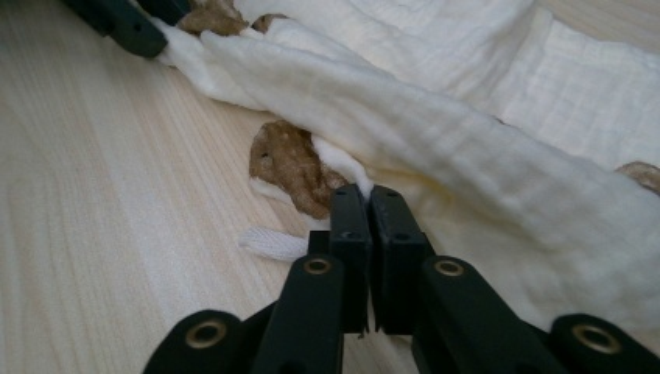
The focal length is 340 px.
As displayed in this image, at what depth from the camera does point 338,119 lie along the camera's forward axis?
113 millimetres

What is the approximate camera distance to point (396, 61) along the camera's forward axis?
0.431ft

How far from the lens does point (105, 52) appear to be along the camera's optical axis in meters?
0.175

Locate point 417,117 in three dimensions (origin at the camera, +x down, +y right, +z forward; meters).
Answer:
(-0.021, 0.026, 0.099)

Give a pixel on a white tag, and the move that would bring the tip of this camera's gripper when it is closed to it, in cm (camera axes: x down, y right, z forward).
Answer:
(268, 242), offset (1.1, -3.0, 0.7)

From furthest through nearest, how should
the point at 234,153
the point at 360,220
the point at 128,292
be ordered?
1. the point at 234,153
2. the point at 128,292
3. the point at 360,220

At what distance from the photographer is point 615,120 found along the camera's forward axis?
0.133 metres

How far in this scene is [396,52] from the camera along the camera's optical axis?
133 mm

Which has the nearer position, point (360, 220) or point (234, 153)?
point (360, 220)

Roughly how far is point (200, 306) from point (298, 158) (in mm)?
61

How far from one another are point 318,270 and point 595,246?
7.5 cm

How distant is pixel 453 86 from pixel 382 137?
41mm

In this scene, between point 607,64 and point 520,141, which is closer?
point 520,141

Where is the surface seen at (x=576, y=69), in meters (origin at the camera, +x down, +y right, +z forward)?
(-0.051, 0.107, 0.145)

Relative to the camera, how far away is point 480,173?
0.316 ft

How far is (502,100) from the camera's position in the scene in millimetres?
141

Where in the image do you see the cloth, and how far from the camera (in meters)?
(436, 117), 0.097 meters

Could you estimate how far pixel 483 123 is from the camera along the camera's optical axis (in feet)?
0.313

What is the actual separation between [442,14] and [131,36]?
13.7 cm
